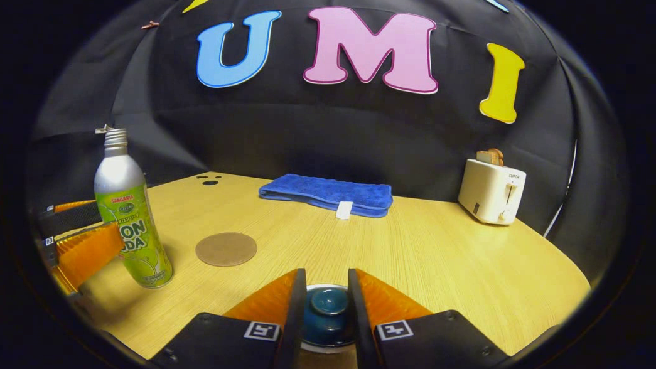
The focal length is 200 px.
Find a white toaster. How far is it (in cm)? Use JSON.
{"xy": [493, 183], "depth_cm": 38.4}
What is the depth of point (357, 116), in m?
0.55
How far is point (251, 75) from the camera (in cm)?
51.4
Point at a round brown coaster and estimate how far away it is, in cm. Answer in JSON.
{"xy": [225, 249], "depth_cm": 26.8}
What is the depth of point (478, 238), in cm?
34.2
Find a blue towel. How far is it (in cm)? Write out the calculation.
Location: (322, 192)
Edge pixels: (260, 187), (391, 202)
Apparent span = √((391 − 260)² + (202 − 187)²) = 132 px
True span ≈ 37.0 cm
Depth = focal length × true span ÷ apparent span = 200 × 37.0 ÷ 132 = 56.1 cm
